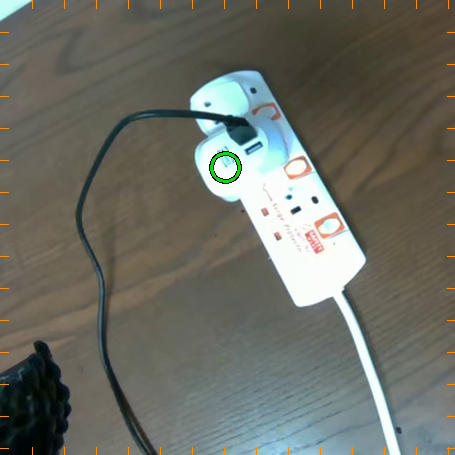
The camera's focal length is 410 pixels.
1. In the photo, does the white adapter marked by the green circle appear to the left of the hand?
yep
